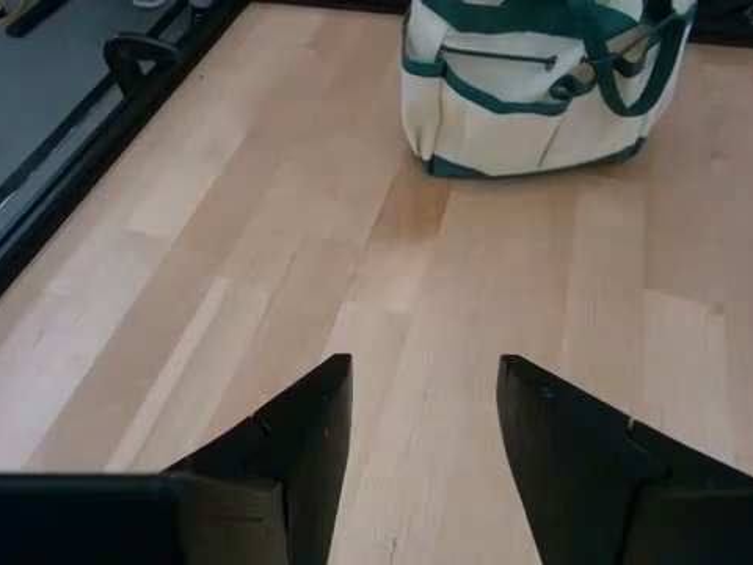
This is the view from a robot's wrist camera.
Specify the displacement of the fingertips to the bag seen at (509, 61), resolved along the gripper's left-right, up-down and forward-back axes. (Unit: millimeters) Answer: 70mm to the right, 80mm up and 242mm forward from the fingertips.
If the hand keeps moving straight where it points, how far until the fingertips are level with the green handle strap in millimeters? Answer: 233mm in the pointing direction.
In the gripper's frame of reference, is the green handle strap up or down from the jaws' axis, and how much in millimeters? Answer: 100mm up in the tool frame.
Looking at the gripper, is the green handle strap off to its left or its right? Answer: Looks like right.
